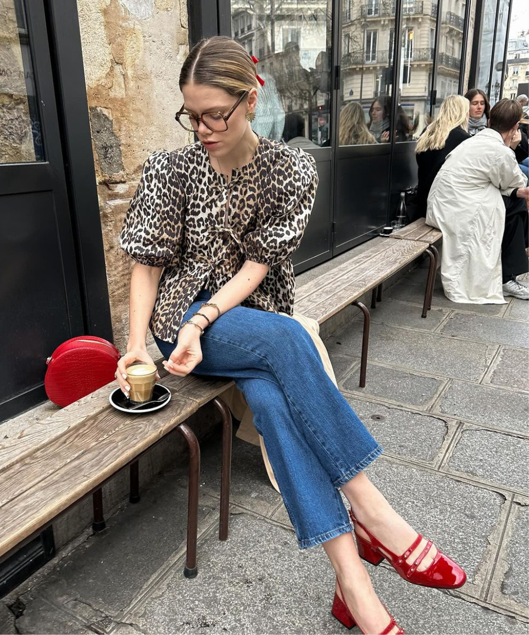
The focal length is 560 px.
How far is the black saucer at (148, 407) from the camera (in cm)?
169.9
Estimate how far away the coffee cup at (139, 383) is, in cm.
163.4
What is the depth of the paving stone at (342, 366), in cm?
343.4
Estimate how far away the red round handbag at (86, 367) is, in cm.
210.4
